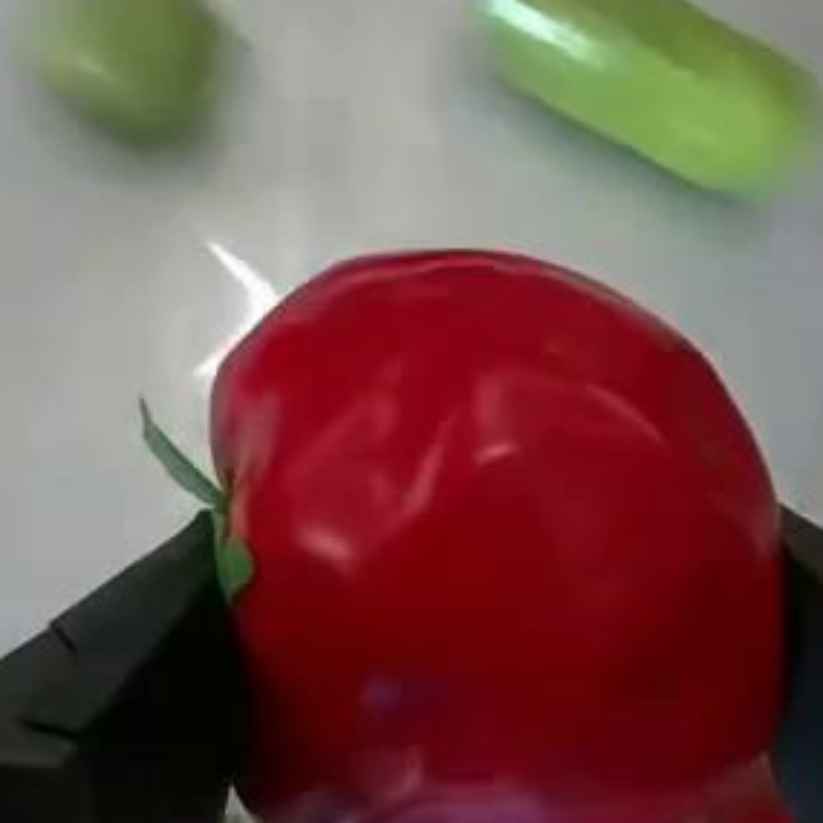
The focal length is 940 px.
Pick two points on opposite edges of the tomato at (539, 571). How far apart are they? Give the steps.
Actual size: about 4.9 cm
Opposite edges: (239, 597), (777, 552)
Apparent size = sqrt((777 - 239)^2 + (597 - 552)^2) = 540 px
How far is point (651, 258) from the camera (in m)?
0.318
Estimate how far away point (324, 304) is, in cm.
9.2
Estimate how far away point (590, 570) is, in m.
0.077
